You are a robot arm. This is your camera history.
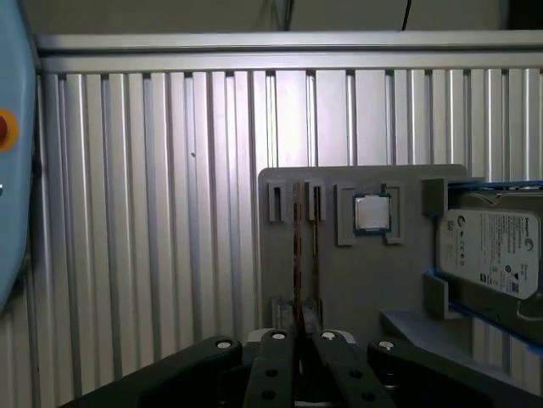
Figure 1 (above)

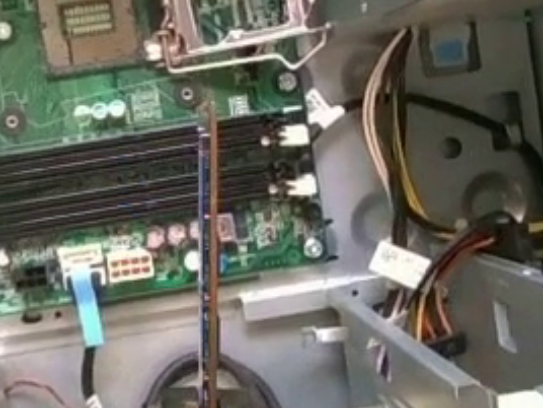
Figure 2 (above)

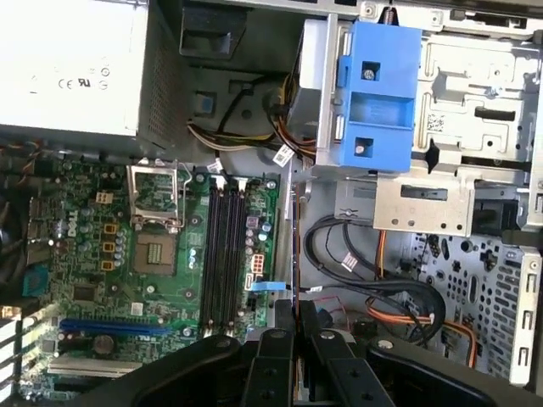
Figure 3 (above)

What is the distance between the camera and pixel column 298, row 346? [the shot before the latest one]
Approximately 0.371 m.
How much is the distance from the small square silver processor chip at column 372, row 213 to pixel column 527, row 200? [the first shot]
About 0.121 m apart.
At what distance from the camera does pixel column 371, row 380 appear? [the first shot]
About 0.086 m.
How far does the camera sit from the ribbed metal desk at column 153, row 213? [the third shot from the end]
0.323 m, roughly.
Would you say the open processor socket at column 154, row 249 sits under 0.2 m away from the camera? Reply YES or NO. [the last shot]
NO
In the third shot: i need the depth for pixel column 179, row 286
Roughly 0.340 m from the viewpoint.
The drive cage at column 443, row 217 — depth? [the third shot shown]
Estimated at 0.201 m.
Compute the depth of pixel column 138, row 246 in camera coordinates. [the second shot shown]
Looks like 0.337 m.
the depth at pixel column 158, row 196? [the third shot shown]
The camera is 0.336 m from pixel column 158, row 196.
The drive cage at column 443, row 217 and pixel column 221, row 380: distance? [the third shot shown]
0.162 m or so.
